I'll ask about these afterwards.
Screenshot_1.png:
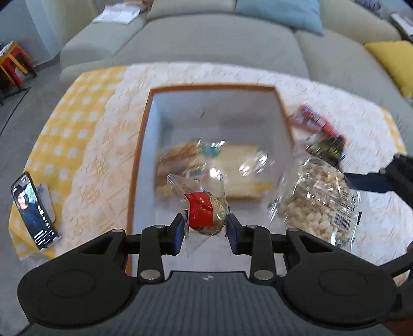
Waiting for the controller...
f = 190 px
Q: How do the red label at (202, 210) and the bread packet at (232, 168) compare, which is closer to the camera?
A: Closer: the red label
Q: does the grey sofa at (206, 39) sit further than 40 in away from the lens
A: nope
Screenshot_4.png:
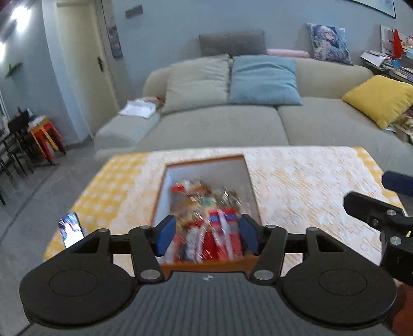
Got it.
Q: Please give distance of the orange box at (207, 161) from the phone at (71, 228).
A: Somewhere around 17.2 in.
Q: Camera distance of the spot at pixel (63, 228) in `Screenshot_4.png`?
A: Maybe 16.7 in.
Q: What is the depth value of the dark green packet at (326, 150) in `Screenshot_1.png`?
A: 12.5 in, roughly.
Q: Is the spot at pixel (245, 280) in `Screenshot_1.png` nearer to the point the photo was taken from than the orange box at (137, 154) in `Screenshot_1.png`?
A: yep
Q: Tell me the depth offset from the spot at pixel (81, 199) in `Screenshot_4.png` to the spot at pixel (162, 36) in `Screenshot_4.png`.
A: About 25.0 in further away.
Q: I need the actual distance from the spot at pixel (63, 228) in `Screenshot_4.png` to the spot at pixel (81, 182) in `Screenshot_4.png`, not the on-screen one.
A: They're about 52.9 in apart.
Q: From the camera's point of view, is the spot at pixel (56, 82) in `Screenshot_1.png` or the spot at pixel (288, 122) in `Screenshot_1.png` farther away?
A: The spot at pixel (56, 82) in `Screenshot_1.png`.
